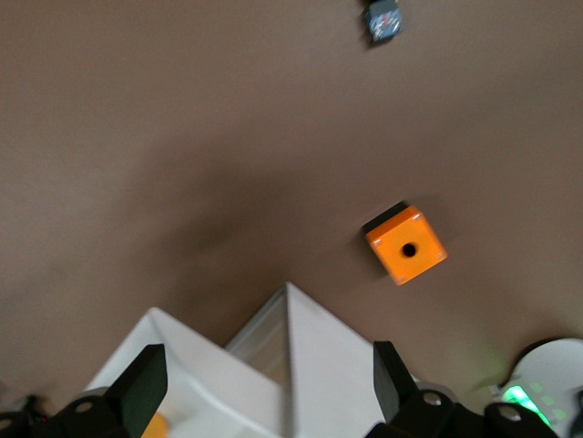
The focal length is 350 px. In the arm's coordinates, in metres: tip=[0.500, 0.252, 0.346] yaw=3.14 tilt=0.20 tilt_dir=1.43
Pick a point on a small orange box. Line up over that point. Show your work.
Small orange box: pixel (402, 237)
Going straight down, the gripper lands at: (289, 185)
Offset right in the image ≈ 0.146 m
Offset up in the image ≈ -0.057 m
Image right, in the arm's axes = (cos(yaw), sin(yaw)) = (cos(3.14), sin(3.14)) = (-1.000, 0.002)
Image up, in the arm's axes = (-sin(yaw), cos(yaw)) = (-0.002, -1.000)
Move = offset right · image right + offset up · image up = 0.146 · (-1.000, 0.002) + (-0.057) · (-0.002, -1.000) = (-0.146, 0.057) m
New position = tip + move = (0.500, 0.252) + (-0.146, 0.057) = (0.354, 0.309) m
Distance to move = √((-0.146)² + 0.057²) = 0.157 m
Already lined up (within 0.02 m)? 0.157 ≥ 0.02, so no
